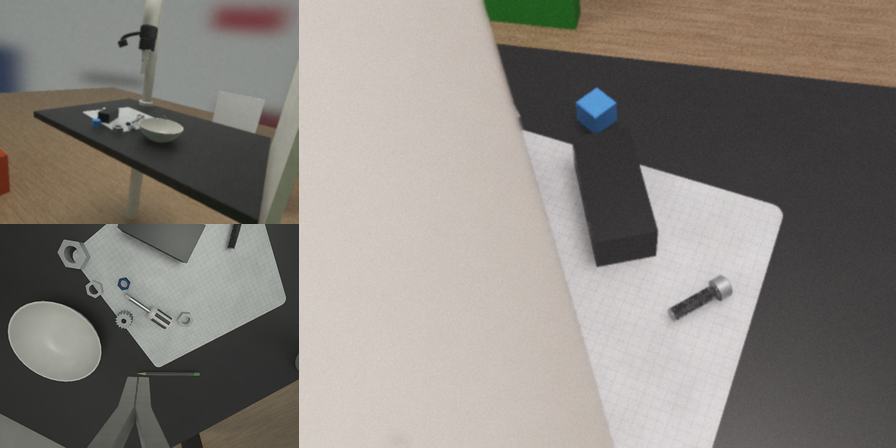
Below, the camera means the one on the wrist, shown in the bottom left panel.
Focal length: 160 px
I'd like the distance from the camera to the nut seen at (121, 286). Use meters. ~0.288 m
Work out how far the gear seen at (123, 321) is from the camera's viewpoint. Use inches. ~12.2 in
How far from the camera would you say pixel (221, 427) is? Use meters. ~1.733 m
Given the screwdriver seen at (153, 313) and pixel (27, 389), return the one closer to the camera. the screwdriver seen at (153, 313)
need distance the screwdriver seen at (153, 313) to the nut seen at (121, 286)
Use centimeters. ~7.4 cm
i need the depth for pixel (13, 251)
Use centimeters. ~27.3 cm
